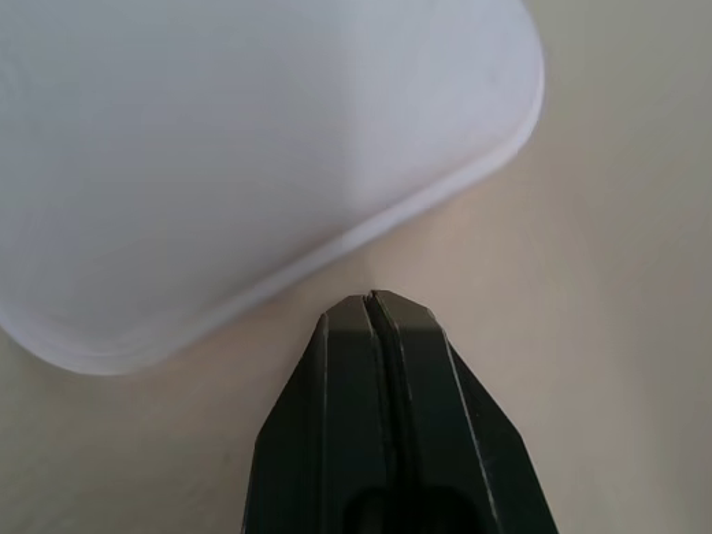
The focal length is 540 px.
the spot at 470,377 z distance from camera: 7.0 cm
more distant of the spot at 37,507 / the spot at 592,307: The spot at 592,307
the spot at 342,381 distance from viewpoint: 6.5 cm
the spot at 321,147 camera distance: 8.8 cm
